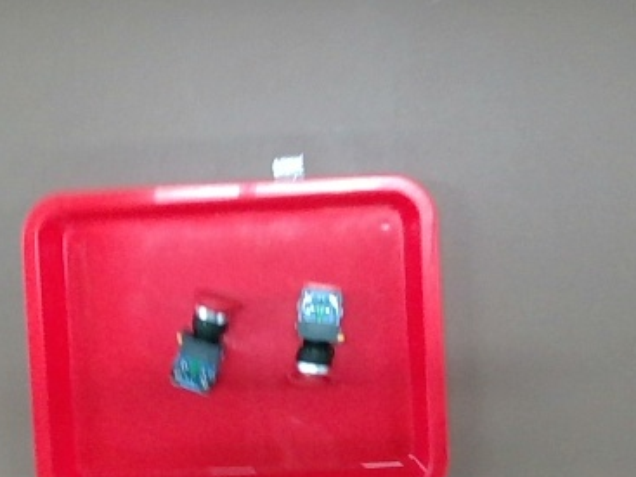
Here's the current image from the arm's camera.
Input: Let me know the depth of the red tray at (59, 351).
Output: 54.6 centimeters
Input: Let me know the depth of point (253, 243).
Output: 56.0 centimeters
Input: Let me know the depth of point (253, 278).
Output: 56.1 centimeters
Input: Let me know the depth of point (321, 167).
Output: 56.3 centimeters
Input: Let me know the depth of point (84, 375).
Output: 55.8 centimeters
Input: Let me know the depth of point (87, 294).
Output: 55.8 centimeters
